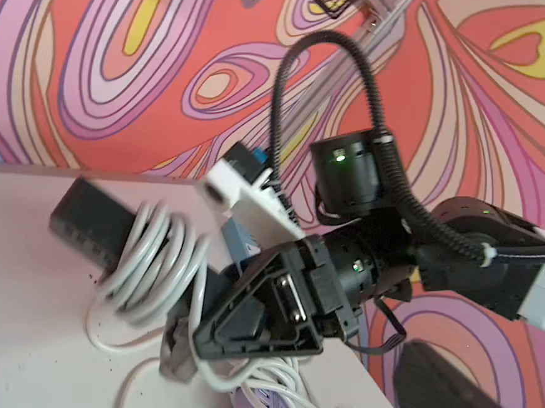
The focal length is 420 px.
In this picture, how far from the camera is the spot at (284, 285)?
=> about 29.2 cm
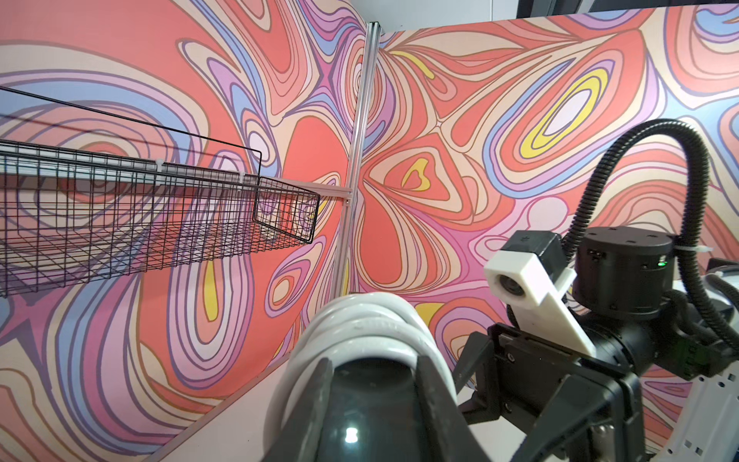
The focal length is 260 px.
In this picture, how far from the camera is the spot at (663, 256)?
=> about 19.7 cm
